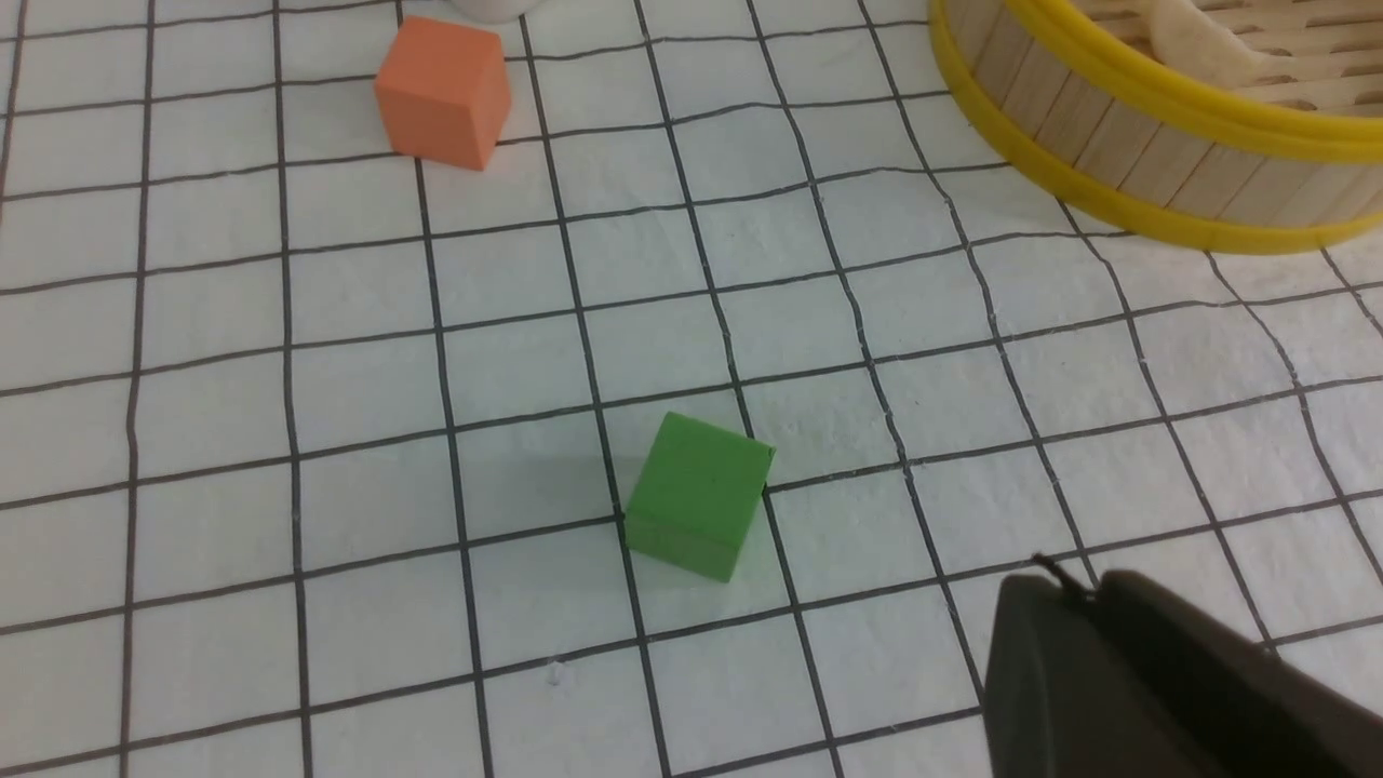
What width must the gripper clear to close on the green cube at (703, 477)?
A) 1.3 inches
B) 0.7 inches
A)
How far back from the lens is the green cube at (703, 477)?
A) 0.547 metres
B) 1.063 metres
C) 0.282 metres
C)
